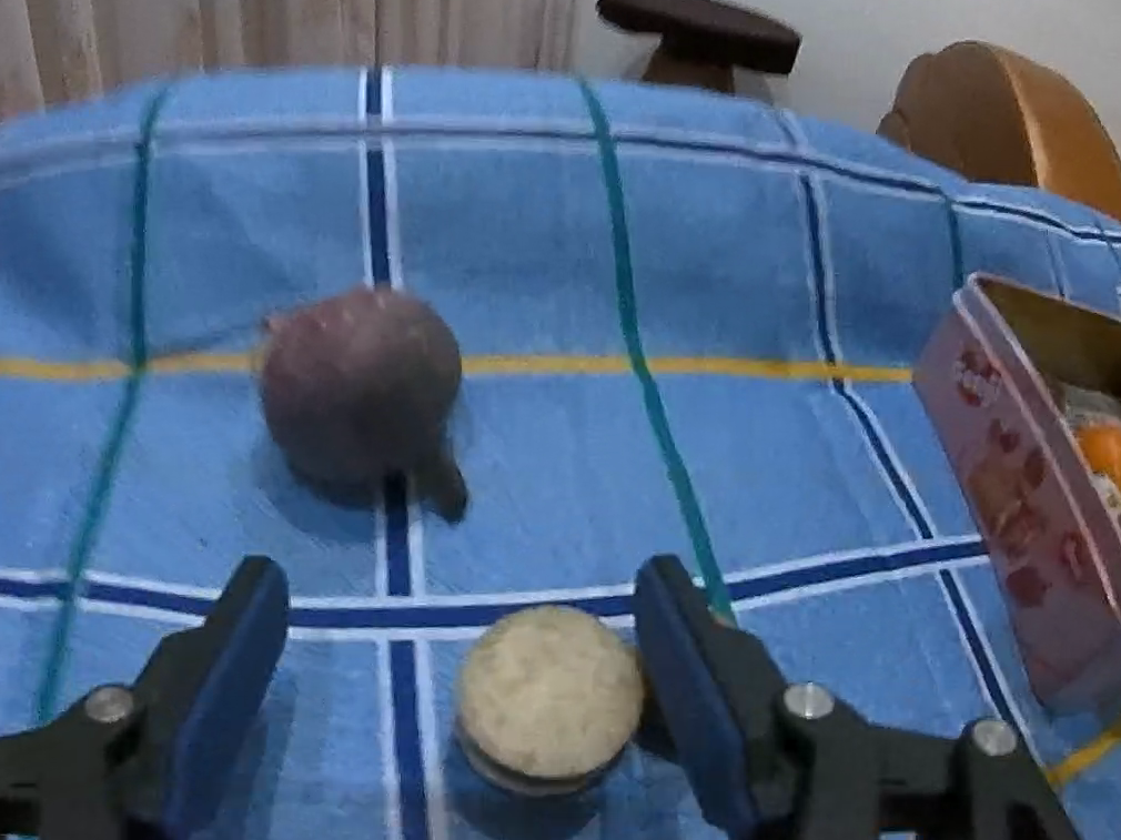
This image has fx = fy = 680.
Is the cloth seen at [758, 260] to the right of the purple fruit seen at [361, 402] or to the left of it, in the image?
(A) left
(B) right
(B) right
select one, left or right: which side of the purple fruit seen at [361, 402] is the pale round fruit seen at [549, 704] on in the picture?
(A) right
(B) left
(A) right
In this photo, would you say the cloth seen at [758, 260] is down or up from the pale round fruit seen at [549, 704]?
(A) down
(B) up
(B) up
Would the purple fruit seen at [361, 402] be too wide to fit between fingers spread 3 in apart?
(A) Yes
(B) No
(B) No
